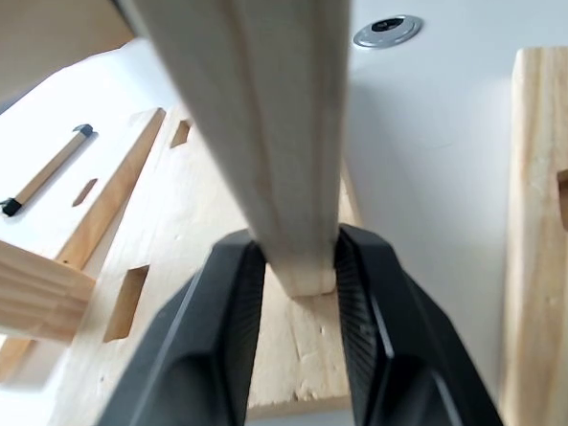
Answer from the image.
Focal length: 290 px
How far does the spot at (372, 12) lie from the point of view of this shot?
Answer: 29.7 cm
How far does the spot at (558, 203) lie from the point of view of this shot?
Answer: 10.0 cm
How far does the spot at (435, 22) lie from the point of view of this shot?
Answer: 24.3 cm
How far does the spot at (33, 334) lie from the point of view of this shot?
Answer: 13.9 cm
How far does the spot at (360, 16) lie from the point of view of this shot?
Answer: 30.2 cm
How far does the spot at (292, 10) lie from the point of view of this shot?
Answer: 3.7 cm
